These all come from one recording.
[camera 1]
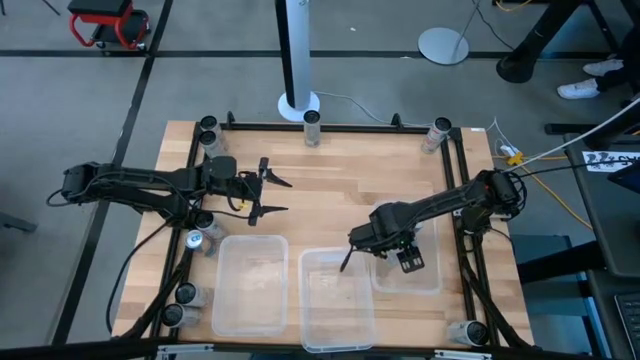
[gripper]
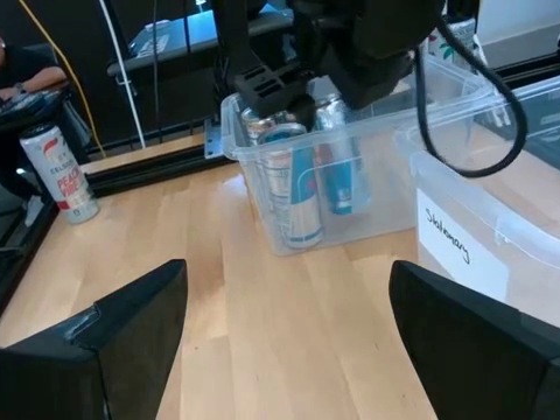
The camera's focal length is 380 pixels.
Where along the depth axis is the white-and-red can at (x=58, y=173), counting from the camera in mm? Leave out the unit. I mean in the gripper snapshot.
574
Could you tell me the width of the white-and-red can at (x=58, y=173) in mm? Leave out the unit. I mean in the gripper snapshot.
57
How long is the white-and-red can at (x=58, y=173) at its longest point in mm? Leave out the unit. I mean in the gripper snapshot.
159
